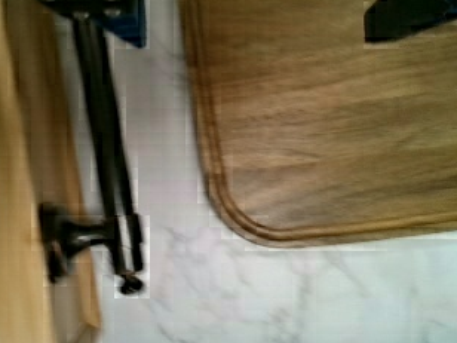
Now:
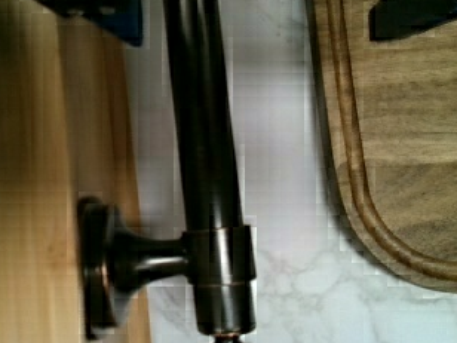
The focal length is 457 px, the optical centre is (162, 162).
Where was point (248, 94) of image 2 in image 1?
[153, 126]
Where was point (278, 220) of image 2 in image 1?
[175, 208]
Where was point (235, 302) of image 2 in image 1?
[130, 255]
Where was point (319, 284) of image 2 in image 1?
[202, 247]
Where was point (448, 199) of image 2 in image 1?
[275, 189]
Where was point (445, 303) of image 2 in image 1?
[282, 255]
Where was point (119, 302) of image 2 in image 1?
[65, 259]
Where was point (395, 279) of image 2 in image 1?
[249, 241]
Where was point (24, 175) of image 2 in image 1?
[9, 196]
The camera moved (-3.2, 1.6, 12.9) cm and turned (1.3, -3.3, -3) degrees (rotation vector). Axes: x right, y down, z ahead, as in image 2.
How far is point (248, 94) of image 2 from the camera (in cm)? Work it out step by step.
Same point in image 1: (153, 126)
Lens distortion: small
With the camera's turn undone = (153, 126) rotated by (-1.3, 3.3, 3) degrees = (181, 137)
Shift in x = 181 - 248 = -67 px
Pixels from centre = 181 - 162 = 19 px
Depth = (focal length · move right - pixels from centre · move ahead) / shift = (457 · (-3.2) - 19 · 12.9) / (-67) = (-1462.4 - 245.1) / (-67) = -1707.5 / (-67) = 25.5 cm
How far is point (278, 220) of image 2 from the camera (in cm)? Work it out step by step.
Same point in image 1: (175, 208)
Lens distortion: small
With the camera's turn undone = (175, 208) rotated by (-1.3, 3.3, 3) degrees = (199, 220)
Shift in x = 199 - 278 = -79 px
Pixels from centre = 199 - 162 = 37 px
Depth = (focal length · move right - pixels from centre · move ahead) / shift = (457 · (-3.2) - 37 · 12.9) / (-79) = (-1462.4 - 477.3) / (-79) = -1939.7 / (-79) = 24.6 cm
